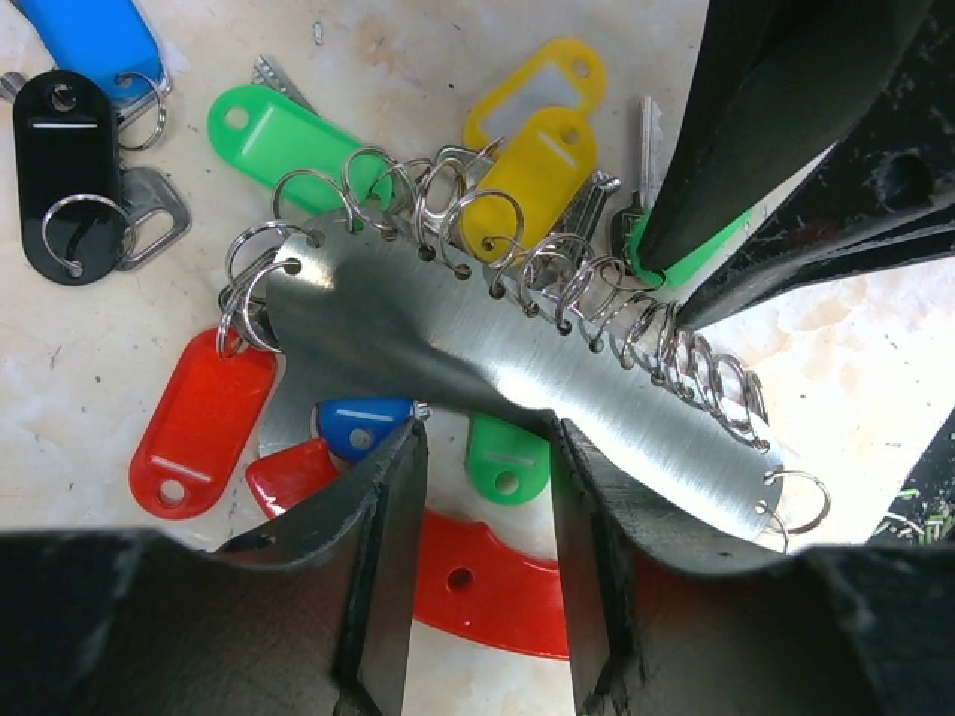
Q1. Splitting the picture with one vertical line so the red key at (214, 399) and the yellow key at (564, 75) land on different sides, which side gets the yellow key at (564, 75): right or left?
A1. right

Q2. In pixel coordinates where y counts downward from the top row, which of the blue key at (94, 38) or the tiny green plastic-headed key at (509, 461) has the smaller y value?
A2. the blue key

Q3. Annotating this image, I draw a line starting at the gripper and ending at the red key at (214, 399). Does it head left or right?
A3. left

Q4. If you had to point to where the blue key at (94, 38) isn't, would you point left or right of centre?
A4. right

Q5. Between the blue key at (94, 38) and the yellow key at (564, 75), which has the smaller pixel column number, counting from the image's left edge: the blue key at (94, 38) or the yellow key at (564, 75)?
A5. the blue key

